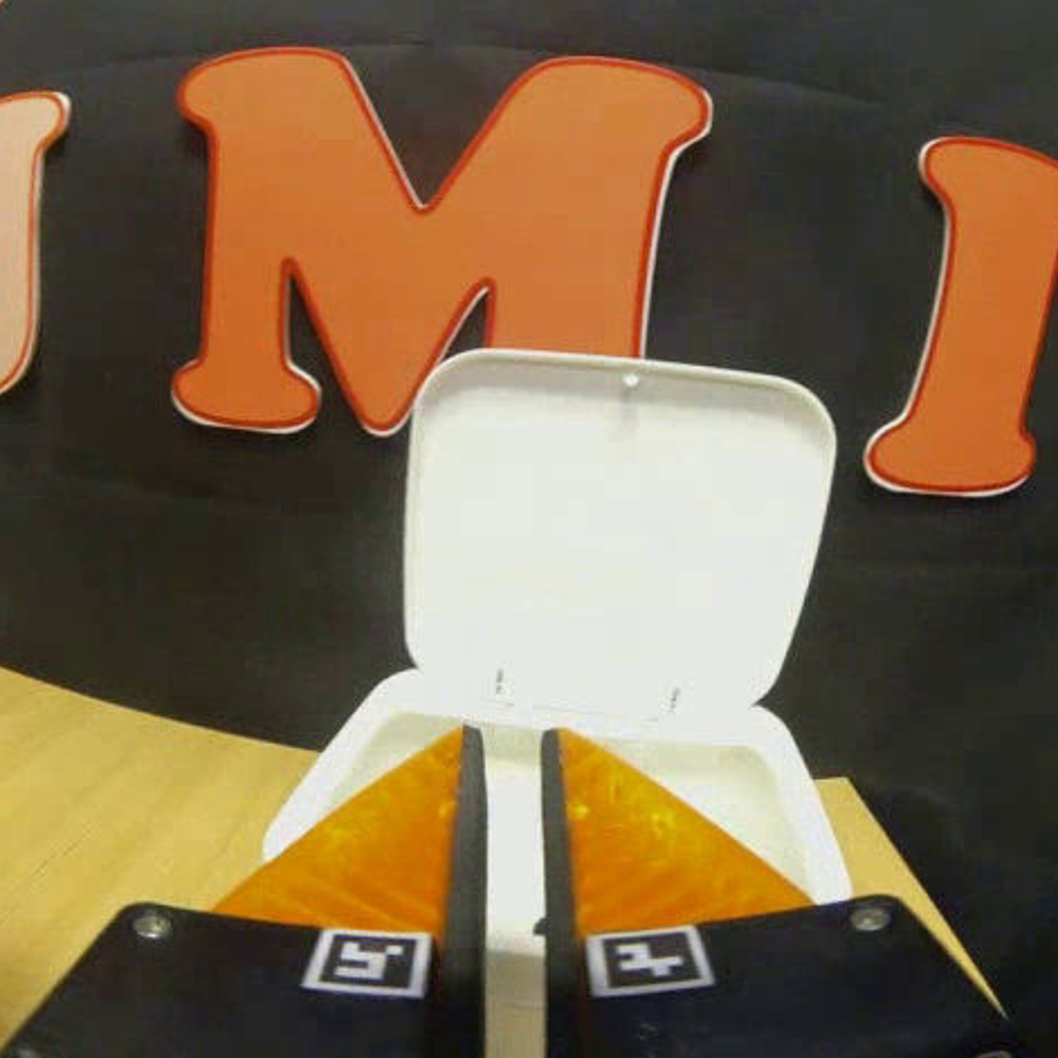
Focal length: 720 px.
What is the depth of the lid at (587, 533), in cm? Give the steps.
True span ≈ 16.7 cm
Endpoints: (407, 513), (811, 558)
Apparent span = √((811 − 407)² + (558 − 513)²) = 406 px
Distance = focal length × true span / apparent span = 720 × 16.7 / 406 = 29.6 cm
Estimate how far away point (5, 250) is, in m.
0.450
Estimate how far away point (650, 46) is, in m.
0.379
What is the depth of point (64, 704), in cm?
59.0
